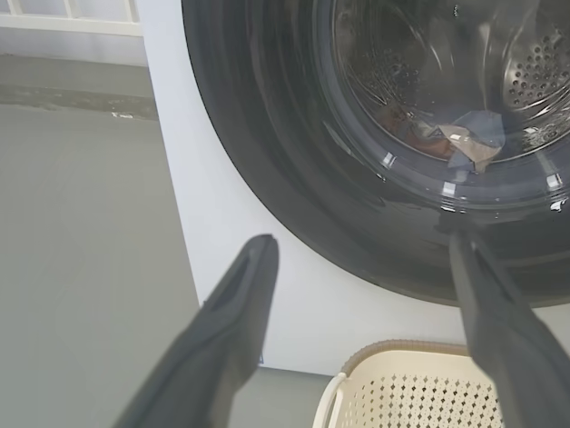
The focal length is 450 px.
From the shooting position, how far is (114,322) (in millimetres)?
754

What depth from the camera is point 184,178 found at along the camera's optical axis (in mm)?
490

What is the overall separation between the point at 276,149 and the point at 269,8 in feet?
0.387

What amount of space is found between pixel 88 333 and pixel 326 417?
1.464 feet

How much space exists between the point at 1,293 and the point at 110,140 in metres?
0.541

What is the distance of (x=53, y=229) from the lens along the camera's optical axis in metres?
0.950

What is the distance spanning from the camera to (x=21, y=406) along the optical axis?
644 millimetres

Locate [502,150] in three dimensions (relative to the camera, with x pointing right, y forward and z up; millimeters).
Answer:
(220, 418, 64)

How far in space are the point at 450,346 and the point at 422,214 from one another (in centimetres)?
18.1

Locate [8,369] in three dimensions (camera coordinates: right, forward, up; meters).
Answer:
(-0.376, 0.696, -0.214)

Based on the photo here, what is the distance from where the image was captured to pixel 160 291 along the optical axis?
2.630ft

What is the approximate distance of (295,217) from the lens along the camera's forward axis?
0.435 meters

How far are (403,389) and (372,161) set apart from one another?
0.288m

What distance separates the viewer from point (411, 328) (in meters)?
0.517

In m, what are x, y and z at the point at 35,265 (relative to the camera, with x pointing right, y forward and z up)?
(-0.427, 0.870, -0.090)

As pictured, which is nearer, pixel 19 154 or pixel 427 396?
pixel 427 396

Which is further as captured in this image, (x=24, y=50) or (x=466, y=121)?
(x=24, y=50)

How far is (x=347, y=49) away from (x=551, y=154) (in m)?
0.221

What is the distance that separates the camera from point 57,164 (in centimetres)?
116.6

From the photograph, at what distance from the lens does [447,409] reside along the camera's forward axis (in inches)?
20.67
